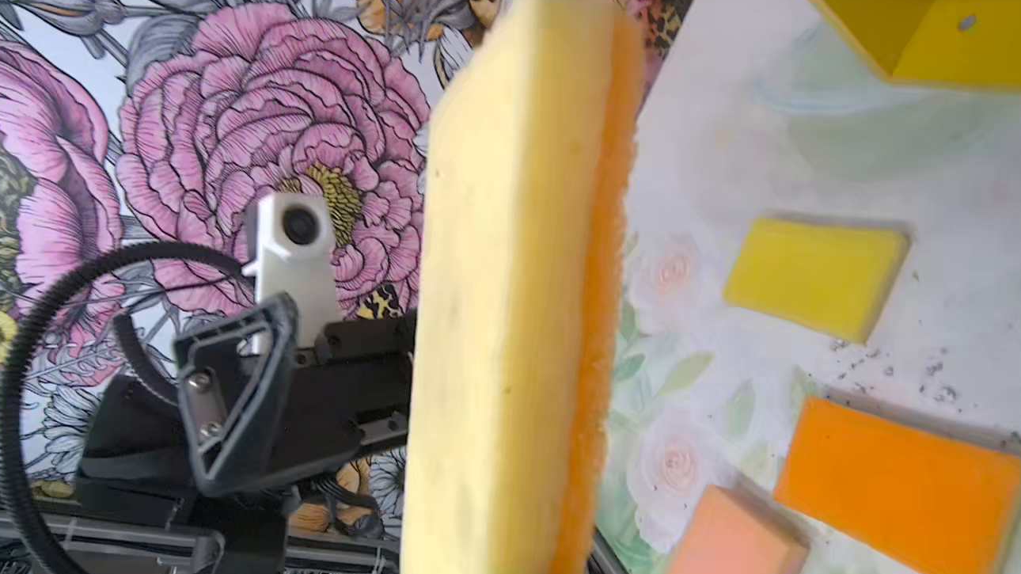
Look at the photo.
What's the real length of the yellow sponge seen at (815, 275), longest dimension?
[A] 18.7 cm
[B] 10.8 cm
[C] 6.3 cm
[B]
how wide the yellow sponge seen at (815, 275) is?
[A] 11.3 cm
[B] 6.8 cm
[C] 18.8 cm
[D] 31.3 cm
[B]
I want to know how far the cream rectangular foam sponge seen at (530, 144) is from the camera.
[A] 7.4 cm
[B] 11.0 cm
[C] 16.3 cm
[A]
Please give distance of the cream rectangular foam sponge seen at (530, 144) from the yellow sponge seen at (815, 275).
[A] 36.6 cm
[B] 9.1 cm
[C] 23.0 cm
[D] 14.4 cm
[A]
